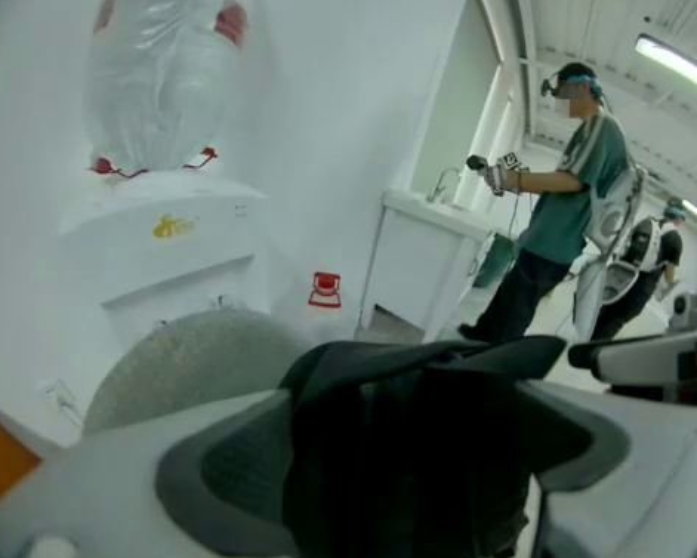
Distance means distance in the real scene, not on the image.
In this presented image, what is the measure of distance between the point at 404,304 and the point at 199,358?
106.0cm

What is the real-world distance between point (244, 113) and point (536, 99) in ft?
14.30

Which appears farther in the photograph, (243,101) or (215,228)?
(243,101)

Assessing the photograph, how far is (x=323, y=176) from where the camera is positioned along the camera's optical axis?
2.480ft

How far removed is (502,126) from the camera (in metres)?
2.54

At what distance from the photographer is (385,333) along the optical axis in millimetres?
1362

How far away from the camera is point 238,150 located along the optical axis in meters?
0.52

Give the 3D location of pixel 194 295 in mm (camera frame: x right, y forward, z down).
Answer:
(-244, 335, 25)

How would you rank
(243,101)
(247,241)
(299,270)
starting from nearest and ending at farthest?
(247,241) < (243,101) < (299,270)

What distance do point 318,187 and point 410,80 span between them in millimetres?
664

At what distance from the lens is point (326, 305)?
0.76 meters

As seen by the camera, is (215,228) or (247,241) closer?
(215,228)

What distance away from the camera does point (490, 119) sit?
81.80 inches

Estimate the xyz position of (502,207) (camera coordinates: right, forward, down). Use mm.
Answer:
(3197, 3887, -1555)

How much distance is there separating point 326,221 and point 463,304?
5.040 feet

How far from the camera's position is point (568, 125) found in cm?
224.7

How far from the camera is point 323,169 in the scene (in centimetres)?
73.9

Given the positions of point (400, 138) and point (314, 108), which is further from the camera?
point (400, 138)

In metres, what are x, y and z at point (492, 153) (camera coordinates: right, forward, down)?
(2.121, 2.707, -1.992)

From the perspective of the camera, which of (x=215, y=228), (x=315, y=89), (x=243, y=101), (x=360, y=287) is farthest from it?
(x=360, y=287)

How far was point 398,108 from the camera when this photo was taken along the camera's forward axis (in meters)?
0.83

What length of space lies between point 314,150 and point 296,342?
2.087 feet

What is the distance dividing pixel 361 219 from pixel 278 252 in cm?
42.9
